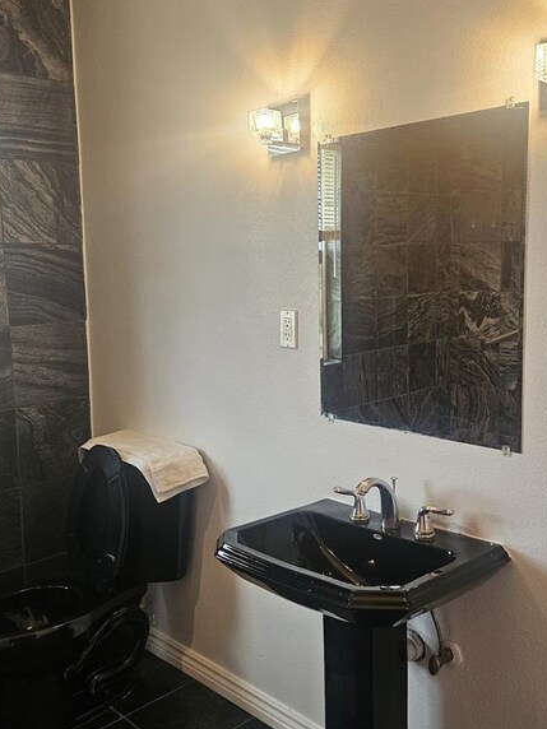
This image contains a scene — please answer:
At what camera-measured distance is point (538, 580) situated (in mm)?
1624

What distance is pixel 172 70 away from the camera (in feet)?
7.94

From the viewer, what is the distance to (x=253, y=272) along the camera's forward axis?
7.33 feet

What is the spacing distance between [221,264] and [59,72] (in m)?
1.17

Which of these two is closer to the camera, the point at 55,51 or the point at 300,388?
the point at 300,388

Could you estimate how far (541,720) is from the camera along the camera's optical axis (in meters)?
1.64

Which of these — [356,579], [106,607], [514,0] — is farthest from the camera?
[106,607]

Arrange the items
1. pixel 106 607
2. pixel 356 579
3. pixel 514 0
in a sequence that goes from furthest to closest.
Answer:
1. pixel 106 607
2. pixel 356 579
3. pixel 514 0

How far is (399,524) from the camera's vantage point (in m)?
1.85

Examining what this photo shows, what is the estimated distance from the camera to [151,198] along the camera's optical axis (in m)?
2.58

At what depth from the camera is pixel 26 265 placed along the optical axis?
2777mm

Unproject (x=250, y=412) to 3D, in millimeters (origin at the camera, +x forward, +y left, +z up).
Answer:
(2311, 73, -153)

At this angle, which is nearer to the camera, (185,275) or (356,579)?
(356,579)

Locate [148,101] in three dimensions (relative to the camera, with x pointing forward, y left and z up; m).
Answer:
(2.54, 0.44, 0.93)

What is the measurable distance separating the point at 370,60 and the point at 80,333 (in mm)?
1659

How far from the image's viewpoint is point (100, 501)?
2.58 meters

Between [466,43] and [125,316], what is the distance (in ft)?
5.32

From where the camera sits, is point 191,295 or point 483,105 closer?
point 483,105

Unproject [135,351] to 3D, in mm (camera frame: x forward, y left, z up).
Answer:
(2751, 523, 52)

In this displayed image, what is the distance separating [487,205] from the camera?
1.64m

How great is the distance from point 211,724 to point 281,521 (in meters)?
0.87

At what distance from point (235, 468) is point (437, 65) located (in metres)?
1.37

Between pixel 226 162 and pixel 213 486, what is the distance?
42.6 inches
